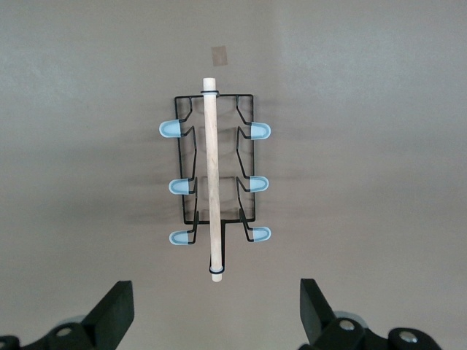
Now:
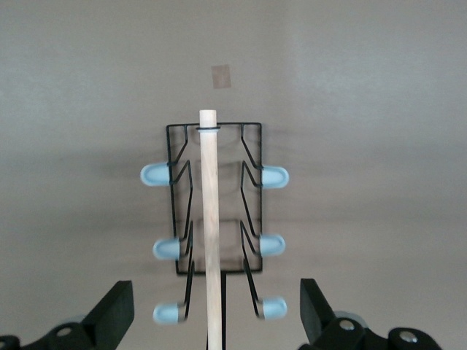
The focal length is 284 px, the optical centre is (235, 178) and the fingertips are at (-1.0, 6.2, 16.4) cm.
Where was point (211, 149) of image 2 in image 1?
[212, 107]
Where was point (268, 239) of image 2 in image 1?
[256, 179]
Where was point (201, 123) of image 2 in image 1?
[204, 88]
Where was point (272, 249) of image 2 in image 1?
[259, 186]
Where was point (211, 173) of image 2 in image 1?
[212, 126]
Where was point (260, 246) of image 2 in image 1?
[250, 183]
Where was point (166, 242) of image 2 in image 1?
[178, 181]
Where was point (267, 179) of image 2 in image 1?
[254, 132]
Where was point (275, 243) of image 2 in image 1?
[261, 182]
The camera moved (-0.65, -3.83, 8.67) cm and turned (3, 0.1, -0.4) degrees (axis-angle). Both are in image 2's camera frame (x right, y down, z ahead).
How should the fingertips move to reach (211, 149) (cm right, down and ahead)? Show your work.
Match in image 1: (212, 107)
Lens distortion: small
Corrected for the turn = (212, 107) rotated by (-3, -0.1, 0.4) degrees = (212, 122)
Disparity in y = 122 - 149 = -27 px
Pixels from centre = 122 - 178 = -56 px
Depth = (focal length * move down - pixels from centre * move ahead) / disparity = (284 * (-3.83) - (-56) * 8.67) / (-27) = (-1087.72 - (-485.52)) / (-27) = -602.2 / (-27) = 22.3 cm
Right of the camera = (x - centre x) * depth / focal length = (211 - 235) * 22.3 / 284 = -1.9 cm
Down from the camera = (y - centre y) * depth / focal length = (149 - 178) * 22.3 / 284 = -2.3 cm
Offset = (right, down, depth) - fingertips = (-1.9, -2.3, 22.3) - (-1.0, 6.2, 16.4) = (-0.9, -8.5, 5.9) cm
Between the fingers? no
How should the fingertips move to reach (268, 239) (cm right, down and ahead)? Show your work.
Match in image 1: (256, 179)
Lens distortion: small
Corrected for the turn = (256, 179) rotated by (-3, -0.1, 0.4) degrees = (255, 194)
Disparity in y = 194 - 239 = -45 px
Pixels from centre = 194 - 178 = 16 px
Depth = (focal length * move down - pixels from centre * move ahead) / disparity = (284 * (-3.83) - 16 * 8.67) / (-45) = (-1087.72 - 138.72) / (-45) = -1226.44 / (-45) = 27.3 cm
Right of the camera = (x - centre x) * depth / focal length = (268 - 235) * 27.3 / 284 = 3.2 cm
Down from the camera = (y - centre y) * depth / focal length = (239 - 178) * 27.3 / 284 = 5.9 cm
Offset = (right, down, depth) - fingertips = (3.2, 5.9, 27.3) - (-1.0, 6.2, 16.4) = (4.2, -0.3, 10.9) cm
Between the fingers? no
